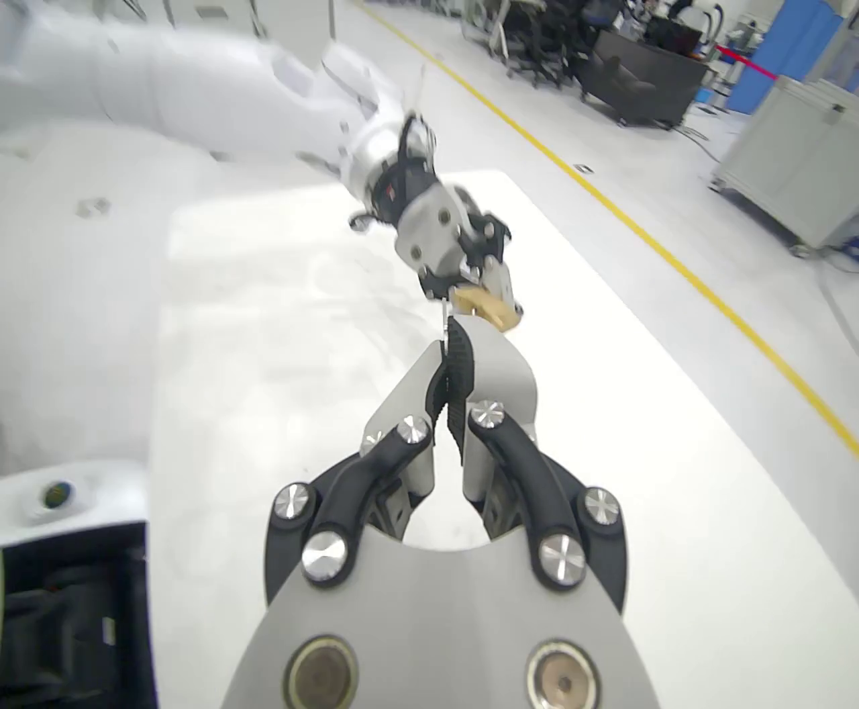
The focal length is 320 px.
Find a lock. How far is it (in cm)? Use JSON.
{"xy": [488, 306], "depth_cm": 23.7}
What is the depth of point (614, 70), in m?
2.900
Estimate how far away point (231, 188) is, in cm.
172.6
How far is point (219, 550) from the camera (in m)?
0.249
